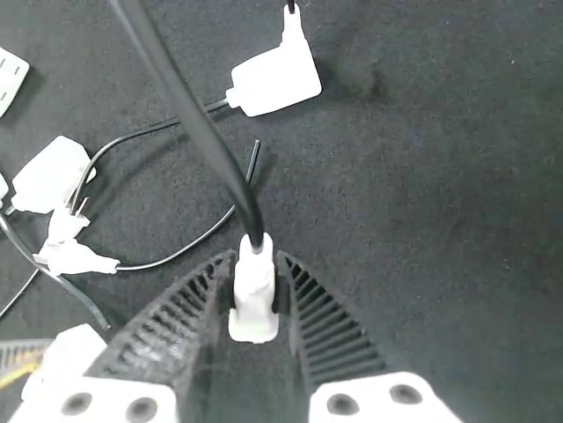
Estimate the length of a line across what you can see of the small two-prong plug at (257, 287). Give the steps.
Real span: about 1.2 cm
Endpoints: (233, 287), (274, 287)
Apparent span = 274 - 233 = 41 px
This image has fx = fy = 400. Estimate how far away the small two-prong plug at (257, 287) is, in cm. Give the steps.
Depth = focal length * real span / apparent span = 400 * 1.2 / 41 = 11.7 cm
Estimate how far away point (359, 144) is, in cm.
22.3
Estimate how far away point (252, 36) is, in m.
0.253
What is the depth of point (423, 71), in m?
0.220
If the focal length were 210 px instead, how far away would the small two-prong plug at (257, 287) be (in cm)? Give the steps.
Depth = focal length * real span / apparent span = 210 * 1.2 / 41 = 6.1 cm
